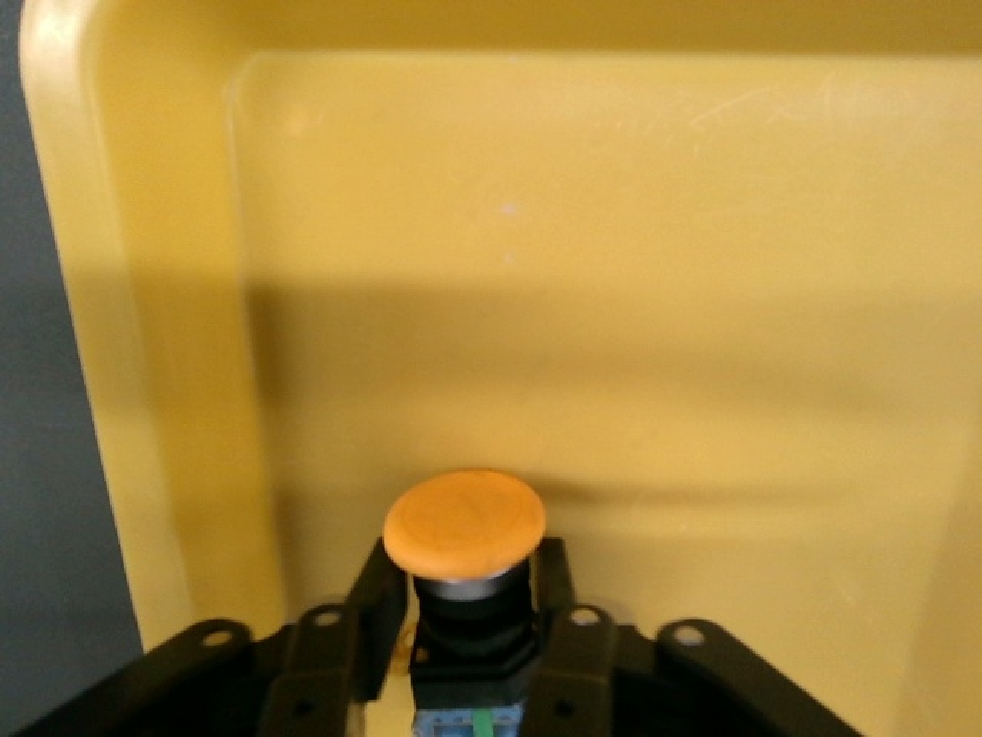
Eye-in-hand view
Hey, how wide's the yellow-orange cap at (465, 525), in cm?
About 3.8 centimeters.
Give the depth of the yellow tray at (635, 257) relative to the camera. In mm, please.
Roughly 143 millimeters from the viewpoint.
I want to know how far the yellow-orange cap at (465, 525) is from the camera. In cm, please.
That's 14.0 centimeters.
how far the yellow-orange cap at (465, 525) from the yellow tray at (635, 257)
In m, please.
About 0.076 meters apart.
